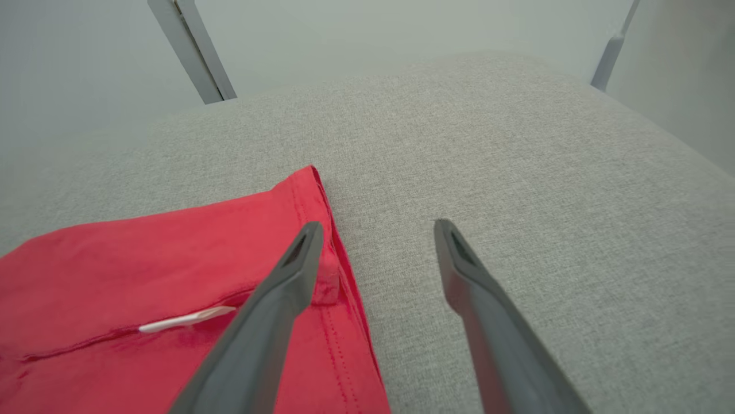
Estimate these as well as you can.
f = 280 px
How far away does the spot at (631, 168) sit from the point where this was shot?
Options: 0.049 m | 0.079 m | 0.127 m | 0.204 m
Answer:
0.204 m
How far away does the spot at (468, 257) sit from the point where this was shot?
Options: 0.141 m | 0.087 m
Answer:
0.087 m
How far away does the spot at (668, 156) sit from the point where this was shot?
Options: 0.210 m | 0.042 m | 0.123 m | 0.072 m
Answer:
0.210 m
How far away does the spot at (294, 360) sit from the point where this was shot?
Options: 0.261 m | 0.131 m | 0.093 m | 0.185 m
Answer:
0.131 m
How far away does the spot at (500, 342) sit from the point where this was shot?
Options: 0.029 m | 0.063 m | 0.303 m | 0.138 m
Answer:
0.063 m
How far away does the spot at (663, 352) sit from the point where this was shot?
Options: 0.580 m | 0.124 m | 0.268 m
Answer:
0.124 m
